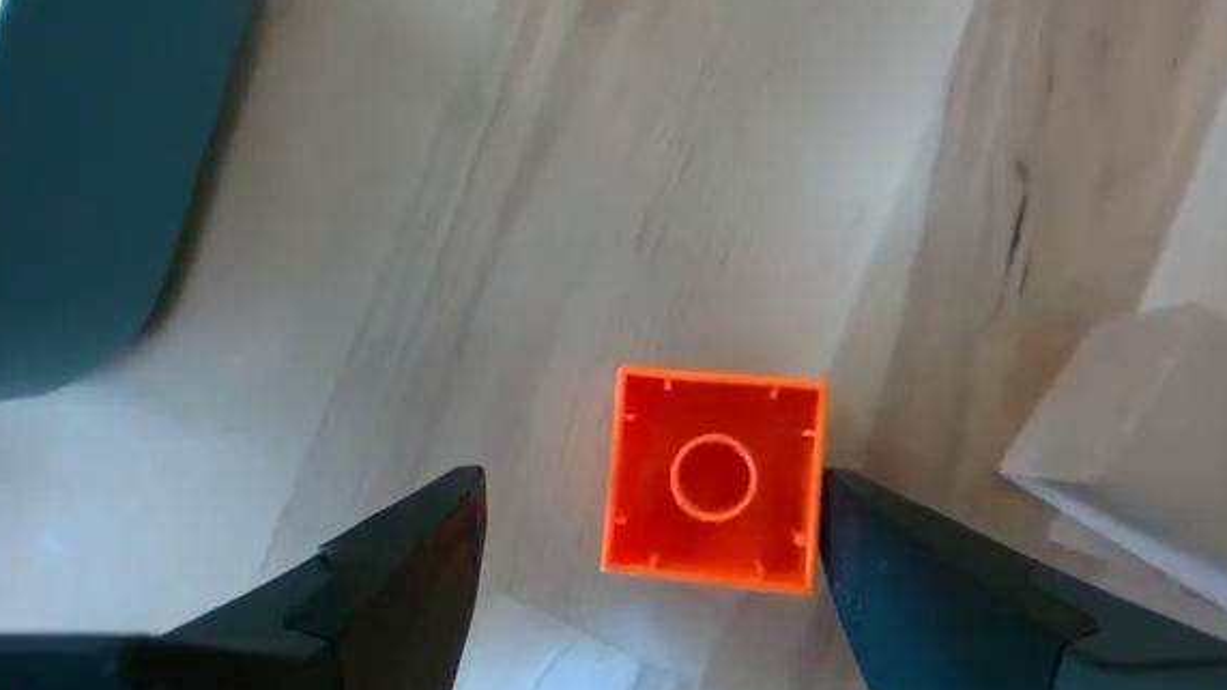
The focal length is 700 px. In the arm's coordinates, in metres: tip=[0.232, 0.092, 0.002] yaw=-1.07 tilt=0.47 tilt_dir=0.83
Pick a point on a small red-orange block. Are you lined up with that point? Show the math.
Small red-orange block: pixel (714, 482)
Where the gripper would land: (668, 500)
Gap right in the image ≈ 0.007 m
Gap up in the image ≈ 0.003 m
Image right, in the arm's axes = (cos(yaw), sin(yaw)) = (cos(-1.07), sin(-1.07)) = (0.480, -0.877)
Image up, in the arm's axes = (-sin(yaw), cos(yaw)) = (0.877, 0.480)
Move = gap right × image right + gap up × image up = 0.007 × (0.480, -0.877) + 0.003 × (0.877, 0.480) = (0.006, -0.005) m
Goal = tip + move = (0.232, 0.092) + (0.006, -0.005) = (0.238, 0.087) m
Length of the move = √(0.006² + (-0.005)²) = 0.008 m
Lined up (within 0.02 m)? 0.008 < 0.02, so yes
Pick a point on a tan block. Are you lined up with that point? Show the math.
Tan block: pixel (1165, 428)
Where the gripper would land: (668, 500)
Gap right in the image ≈ 0.068 m
Gap up in the image ≈ 0.011 m
Image right, in the arm's axes = (cos(yaw), sin(yaw)) = (cos(-1.07), sin(-1.07)) = (0.480, -0.877)
Image up, in the arm's axes = (-sin(yaw), cos(yaw)) = (0.877, 0.480)
Move = gap right × image right + gap up × image up = 0.068 × (0.480, -0.877) + 0.011 × (0.877, 0.480) = (0.042, -0.054) m
Goal = tip + move = (0.232, 0.092) + (0.042, -0.054) = (0.274, 0.038) m
Length of the move = √(0.042² + (-0.054)²) = 0.068 m
Lined up (within 0.02 m)? 0.068 ≥ 0.02, so no
